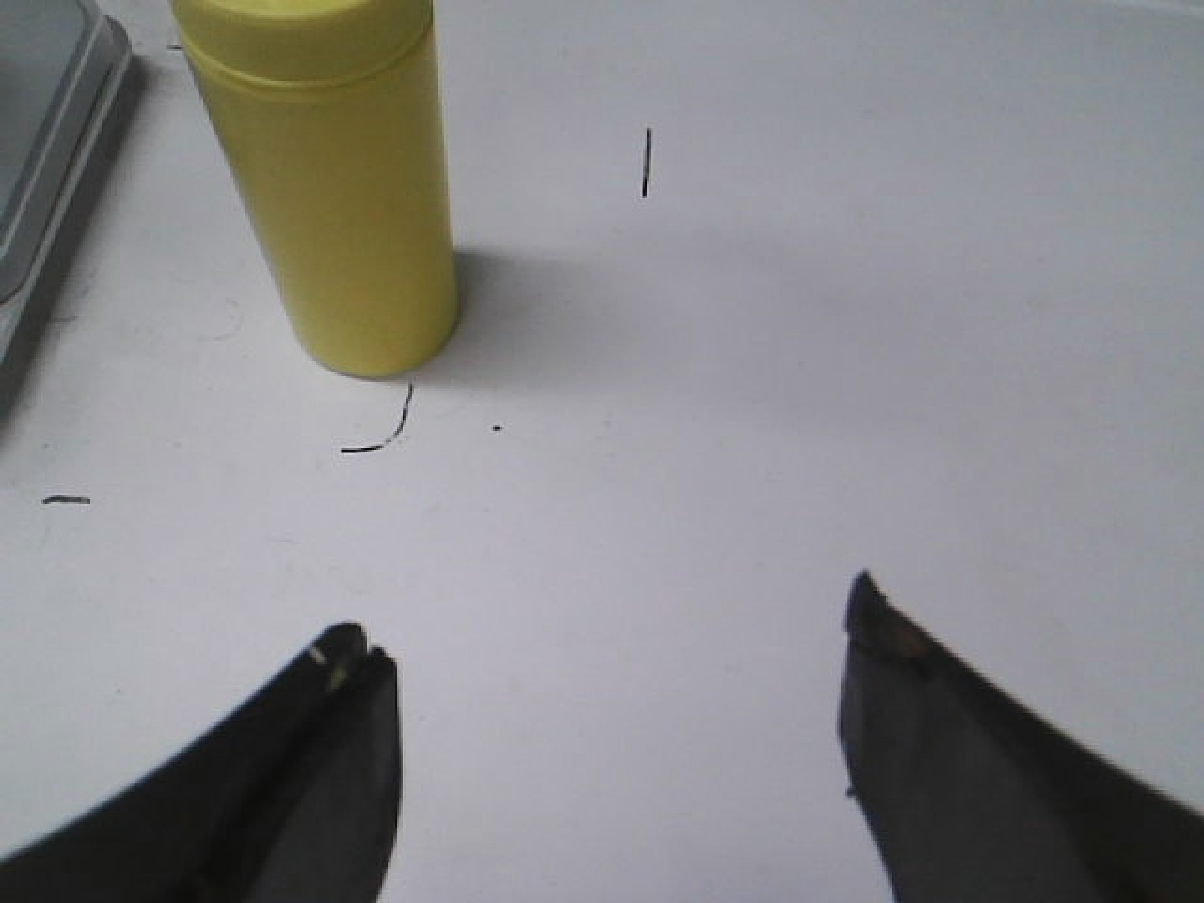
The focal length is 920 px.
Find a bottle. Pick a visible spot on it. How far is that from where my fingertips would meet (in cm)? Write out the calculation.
Where the fingertips would meet: at (620, 683), depth ≈ 11.7 cm
Bottle: at (320, 89), depth ≈ 22.2 cm
Forward = object depth − fingertip depth = 22.2 − 11.7 = 10.5 cm
Right of the fingertips ≈ -6.9 cm
Down from the fingertips ≈ -11.3 cm
Straight-line distance = √(forward² + right² + down²) = √(10.5² + (-6.9)² + (-11.3)²) = 16.9 cm
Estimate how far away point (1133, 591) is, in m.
0.331
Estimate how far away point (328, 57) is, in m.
0.215
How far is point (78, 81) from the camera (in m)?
0.351
